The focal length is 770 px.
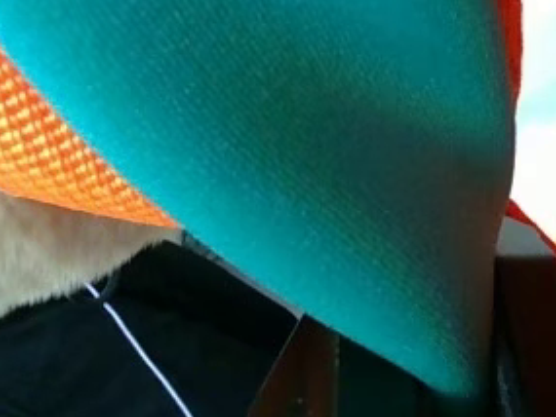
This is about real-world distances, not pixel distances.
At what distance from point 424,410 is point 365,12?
0.107ft

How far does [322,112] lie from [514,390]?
0.028 metres

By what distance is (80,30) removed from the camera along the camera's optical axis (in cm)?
5.7

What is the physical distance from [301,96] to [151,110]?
0.011 metres

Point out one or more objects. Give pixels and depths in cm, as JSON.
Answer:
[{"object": "teal strap", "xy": [244, 2], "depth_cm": 5.7}]

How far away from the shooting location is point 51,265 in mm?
96

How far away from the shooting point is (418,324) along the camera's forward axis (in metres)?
0.063

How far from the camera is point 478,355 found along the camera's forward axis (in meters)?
0.066

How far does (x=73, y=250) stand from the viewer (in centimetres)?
9.4

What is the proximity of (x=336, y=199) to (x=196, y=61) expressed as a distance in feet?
0.048

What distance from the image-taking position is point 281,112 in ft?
0.190

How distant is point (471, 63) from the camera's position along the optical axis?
0.196 ft

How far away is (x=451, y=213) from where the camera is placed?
0.206 feet

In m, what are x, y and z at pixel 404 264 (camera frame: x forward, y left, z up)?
(0.061, -0.010, -0.004)

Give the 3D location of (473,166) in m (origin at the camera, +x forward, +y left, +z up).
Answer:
(0.063, -0.016, 0.004)
